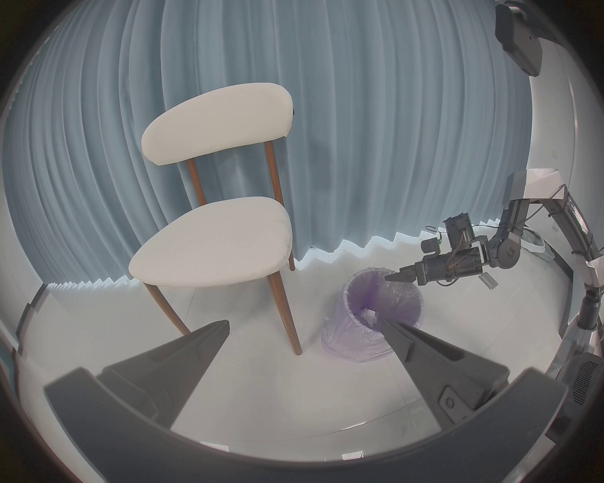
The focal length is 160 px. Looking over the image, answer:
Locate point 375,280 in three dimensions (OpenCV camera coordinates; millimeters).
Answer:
(248, 131, 514)

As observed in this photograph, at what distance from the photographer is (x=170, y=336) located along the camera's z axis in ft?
1.963

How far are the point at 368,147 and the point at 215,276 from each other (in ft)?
2.428

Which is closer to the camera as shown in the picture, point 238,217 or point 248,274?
point 248,274

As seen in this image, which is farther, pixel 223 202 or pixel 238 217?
pixel 223 202

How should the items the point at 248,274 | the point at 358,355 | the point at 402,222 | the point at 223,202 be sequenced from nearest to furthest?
the point at 248,274, the point at 358,355, the point at 223,202, the point at 402,222

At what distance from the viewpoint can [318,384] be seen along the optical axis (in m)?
0.436

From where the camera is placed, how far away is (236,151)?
53.8cm

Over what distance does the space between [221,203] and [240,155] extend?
20.7cm

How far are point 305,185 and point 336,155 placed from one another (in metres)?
0.200

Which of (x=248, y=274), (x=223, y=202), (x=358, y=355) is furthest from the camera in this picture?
(x=223, y=202)

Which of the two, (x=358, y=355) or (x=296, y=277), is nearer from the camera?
(x=358, y=355)

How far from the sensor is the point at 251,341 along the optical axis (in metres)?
0.589

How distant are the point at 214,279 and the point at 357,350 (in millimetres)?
378

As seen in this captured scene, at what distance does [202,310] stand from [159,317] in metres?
0.298

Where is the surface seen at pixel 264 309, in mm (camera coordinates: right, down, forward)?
(-173, 320, 718)

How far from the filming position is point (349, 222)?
3.007 feet

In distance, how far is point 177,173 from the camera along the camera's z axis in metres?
0.549

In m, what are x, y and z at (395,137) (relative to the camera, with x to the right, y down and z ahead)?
(0.461, -0.512, 0.646)

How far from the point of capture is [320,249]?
0.987 m

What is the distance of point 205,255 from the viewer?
0.290 m

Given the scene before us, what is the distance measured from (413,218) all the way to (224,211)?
106.4 cm

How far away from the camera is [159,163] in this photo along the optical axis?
15.68 inches
